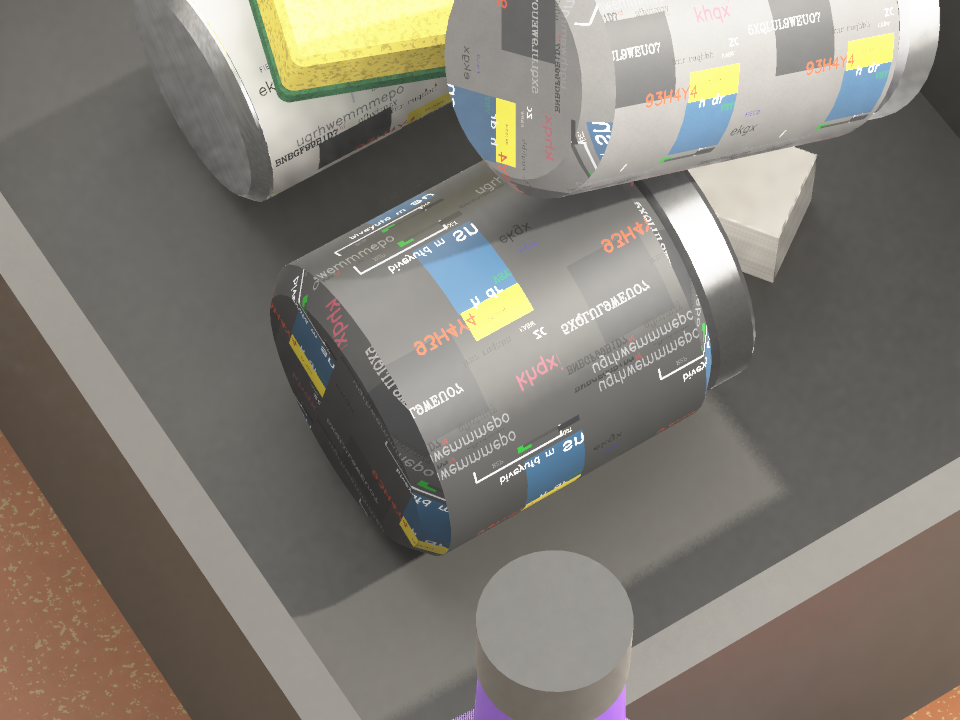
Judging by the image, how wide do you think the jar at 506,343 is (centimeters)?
About 8.8 cm.
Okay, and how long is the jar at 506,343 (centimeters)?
About 13.0 cm.
